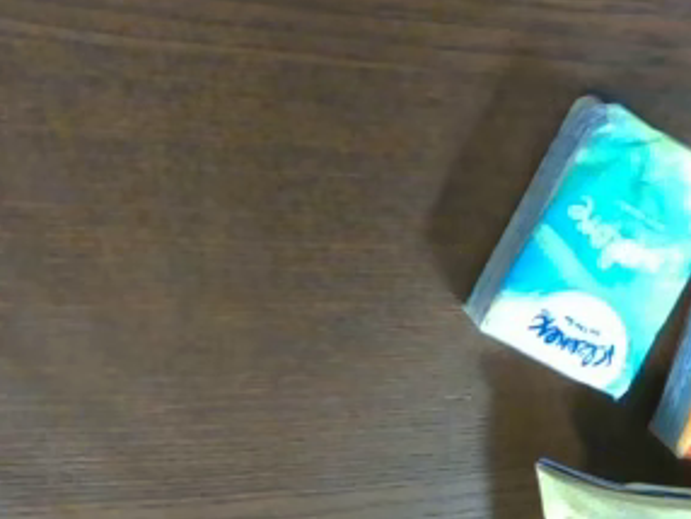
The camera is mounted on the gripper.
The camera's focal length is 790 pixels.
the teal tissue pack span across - 2.1 in
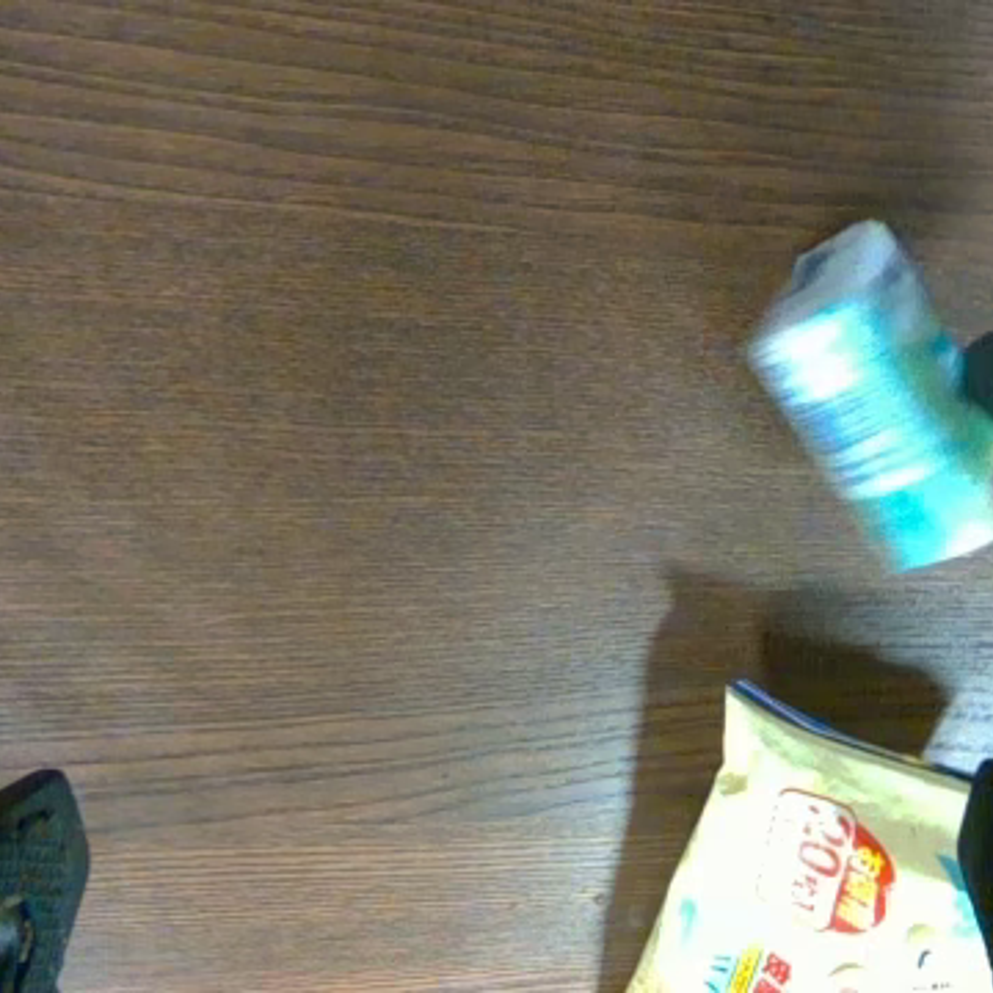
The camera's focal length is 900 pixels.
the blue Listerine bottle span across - 1.7 in
